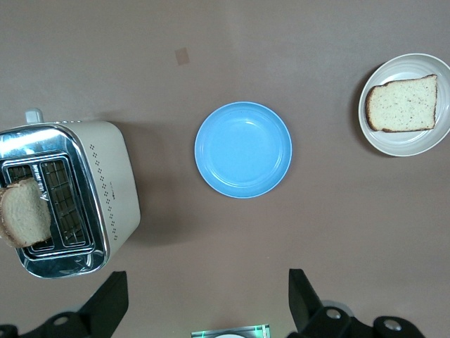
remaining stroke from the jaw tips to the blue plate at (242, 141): 415mm.
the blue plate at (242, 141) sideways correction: Right 42mm.
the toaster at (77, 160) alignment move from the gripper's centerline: Left 215mm, up 58mm.
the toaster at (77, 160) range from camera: 406mm.
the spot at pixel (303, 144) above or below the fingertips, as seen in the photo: Above.
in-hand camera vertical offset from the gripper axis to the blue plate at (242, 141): Up 90mm.
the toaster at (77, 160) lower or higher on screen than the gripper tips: Higher.
